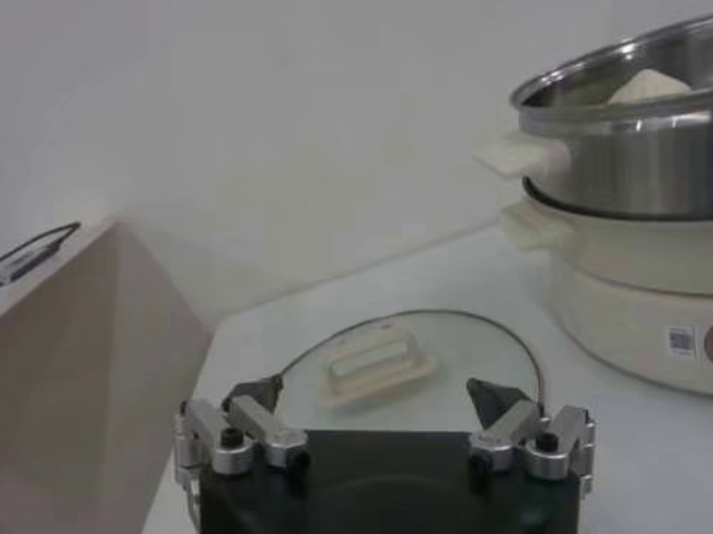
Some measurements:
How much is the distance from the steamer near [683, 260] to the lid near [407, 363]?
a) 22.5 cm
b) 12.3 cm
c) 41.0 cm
a) 22.5 cm
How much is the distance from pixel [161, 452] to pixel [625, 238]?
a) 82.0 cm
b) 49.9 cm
a) 82.0 cm
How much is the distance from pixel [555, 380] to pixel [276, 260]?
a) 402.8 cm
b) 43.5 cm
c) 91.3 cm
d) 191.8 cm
b) 43.5 cm
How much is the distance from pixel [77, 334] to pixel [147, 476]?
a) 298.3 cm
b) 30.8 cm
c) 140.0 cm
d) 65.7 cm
b) 30.8 cm
